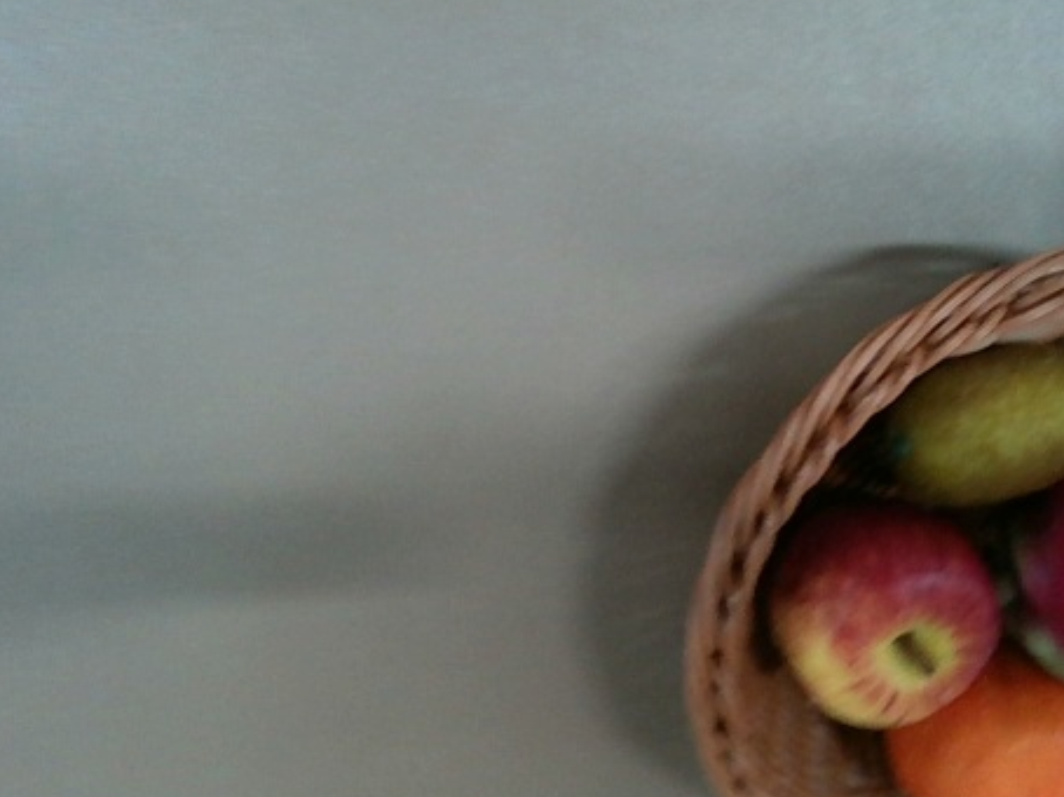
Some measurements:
Could you tell me the width of the apple seen at (882,608), in centimeters?
7.0 centimetres
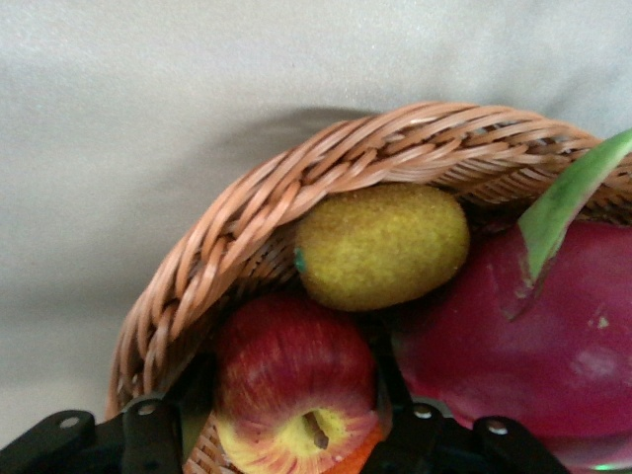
Could you tell me the width of the yellow-green fruit seen at (378,246), in centimeters?
4.3 centimetres
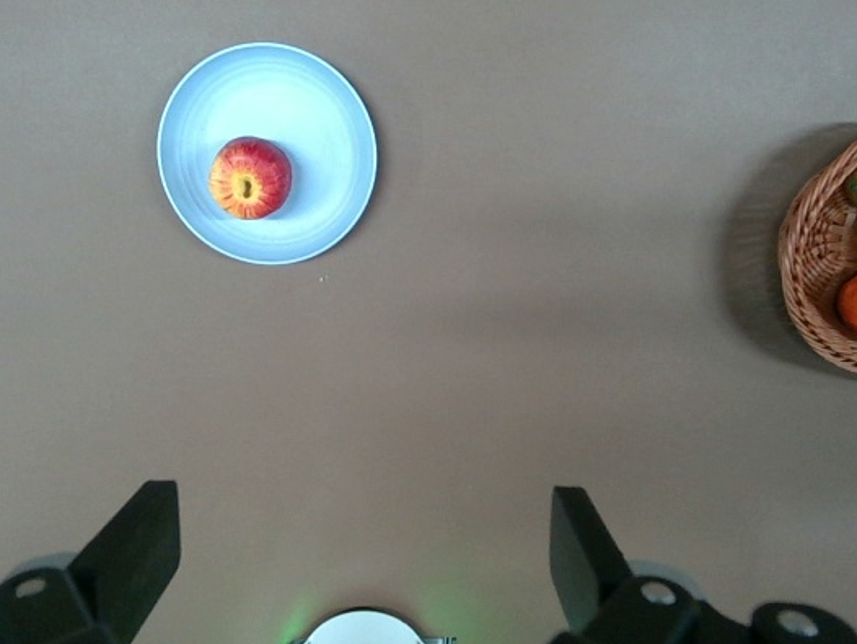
Could you tell me the width of the blue plate seen at (279,93), in centimeters?
19.6 centimetres
